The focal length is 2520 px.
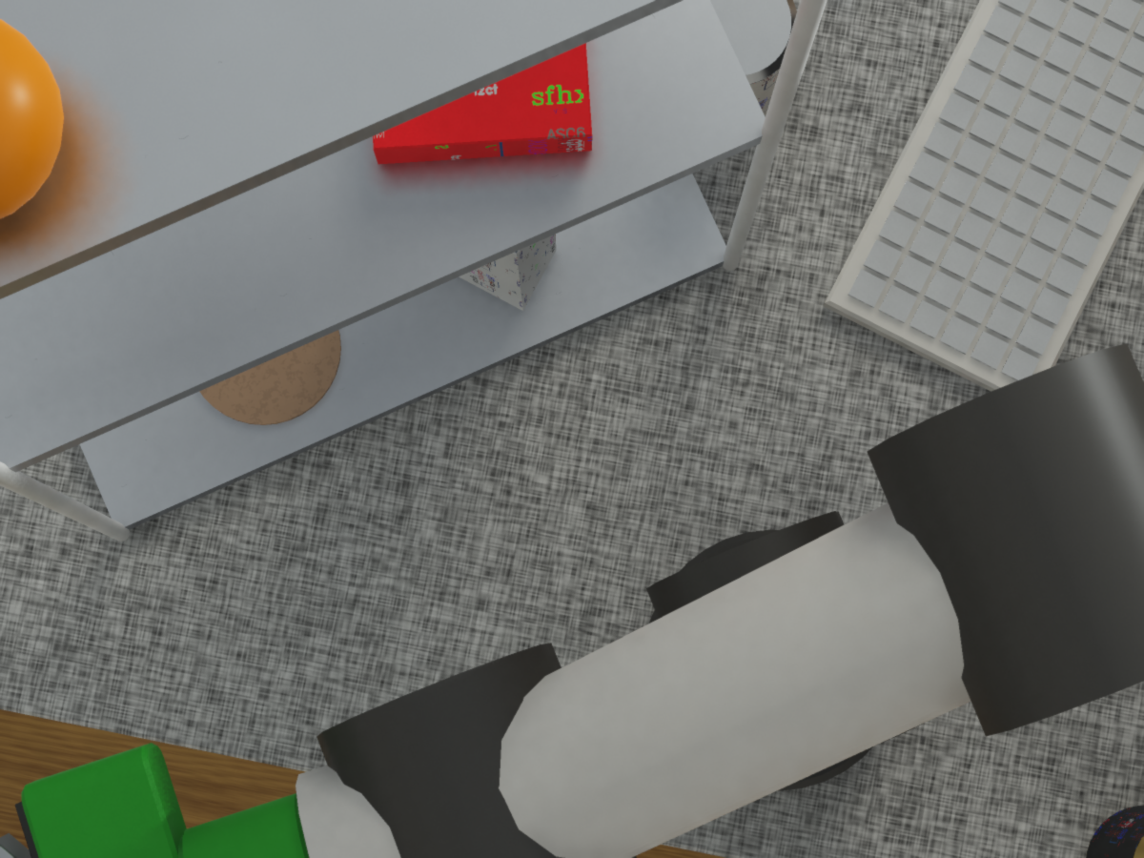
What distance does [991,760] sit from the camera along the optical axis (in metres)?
1.389

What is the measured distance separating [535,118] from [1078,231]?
43.4cm

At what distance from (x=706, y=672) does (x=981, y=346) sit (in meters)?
0.477

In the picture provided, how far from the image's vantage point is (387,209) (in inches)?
44.10

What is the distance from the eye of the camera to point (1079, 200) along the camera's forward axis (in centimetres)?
141.2

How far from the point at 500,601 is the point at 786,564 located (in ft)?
1.430

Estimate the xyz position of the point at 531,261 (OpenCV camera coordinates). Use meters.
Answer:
(-0.021, -0.088, 1.323)

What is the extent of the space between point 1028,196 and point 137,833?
0.640 meters

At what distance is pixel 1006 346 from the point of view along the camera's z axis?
1401mm

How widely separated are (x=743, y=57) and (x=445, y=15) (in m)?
0.501

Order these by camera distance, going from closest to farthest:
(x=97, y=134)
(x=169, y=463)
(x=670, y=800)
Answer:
(x=97, y=134) < (x=670, y=800) < (x=169, y=463)

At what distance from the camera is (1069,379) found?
914 mm

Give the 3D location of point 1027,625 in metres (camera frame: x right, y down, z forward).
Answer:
(0.164, 0.071, 0.910)

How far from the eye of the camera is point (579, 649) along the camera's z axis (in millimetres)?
1397

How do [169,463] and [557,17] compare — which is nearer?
[557,17]

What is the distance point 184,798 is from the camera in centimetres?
206.3

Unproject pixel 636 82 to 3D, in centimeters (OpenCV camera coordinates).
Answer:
(2.9, -15.5, 112.8)

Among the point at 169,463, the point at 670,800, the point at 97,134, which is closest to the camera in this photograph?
the point at 97,134

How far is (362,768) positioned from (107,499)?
0.407m

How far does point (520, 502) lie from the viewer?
140.7cm

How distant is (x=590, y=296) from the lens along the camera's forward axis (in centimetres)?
140.7

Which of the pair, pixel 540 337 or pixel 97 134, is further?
pixel 540 337
